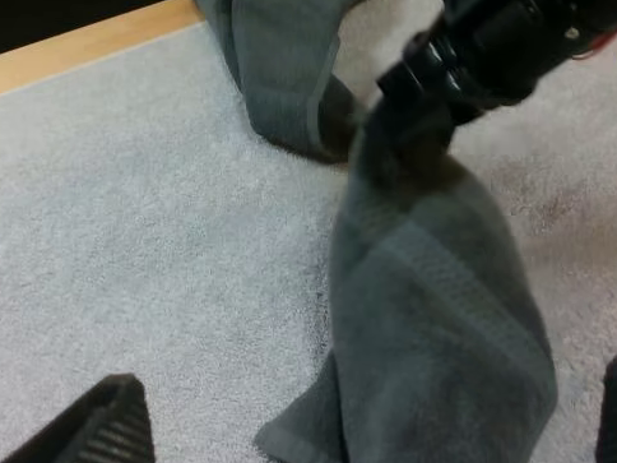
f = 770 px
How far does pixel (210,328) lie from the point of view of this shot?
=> Its depth is about 48.0 centimeters.
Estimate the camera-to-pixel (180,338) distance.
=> 47.5 centimeters from the camera.
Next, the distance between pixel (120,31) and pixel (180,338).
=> About 33.7 centimeters apart.
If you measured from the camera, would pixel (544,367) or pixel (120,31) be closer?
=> Pixel (544,367) sits closer.
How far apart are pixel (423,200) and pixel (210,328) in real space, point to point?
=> roughly 15.2 centimeters
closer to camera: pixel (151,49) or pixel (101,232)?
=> That would be pixel (101,232).
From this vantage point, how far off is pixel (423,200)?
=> The depth is 45.7 centimeters.
